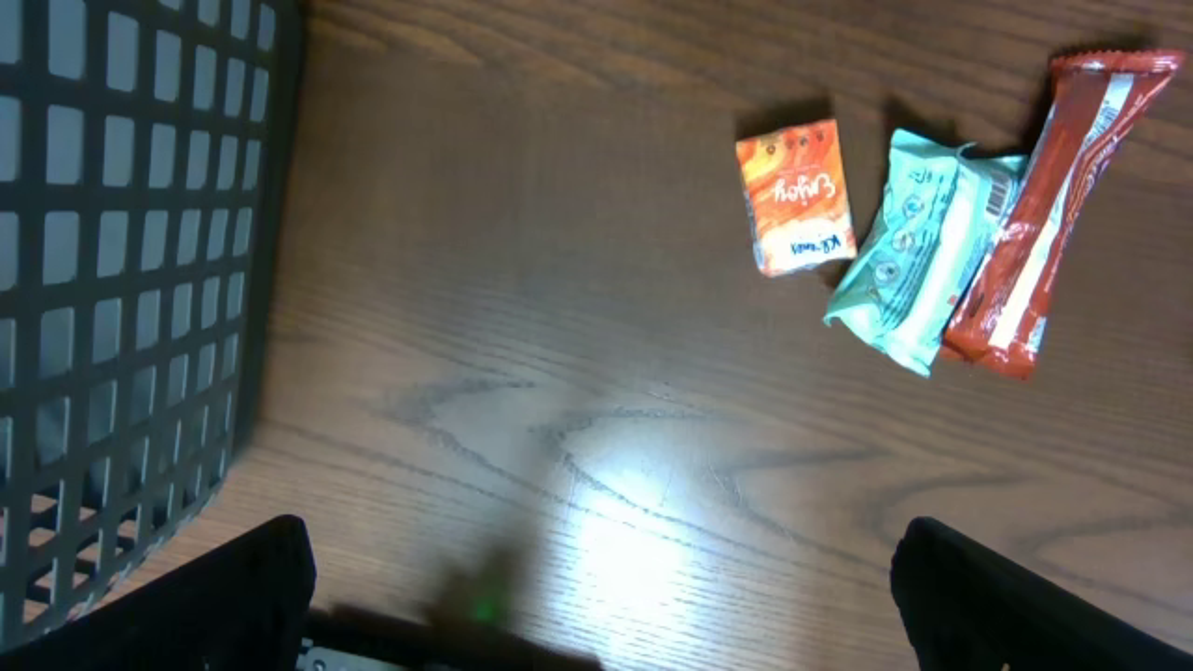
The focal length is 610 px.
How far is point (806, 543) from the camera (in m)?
0.388
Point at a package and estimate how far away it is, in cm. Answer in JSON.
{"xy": [951, 192], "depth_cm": 32.0}
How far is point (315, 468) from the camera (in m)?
0.410
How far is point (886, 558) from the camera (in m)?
0.385
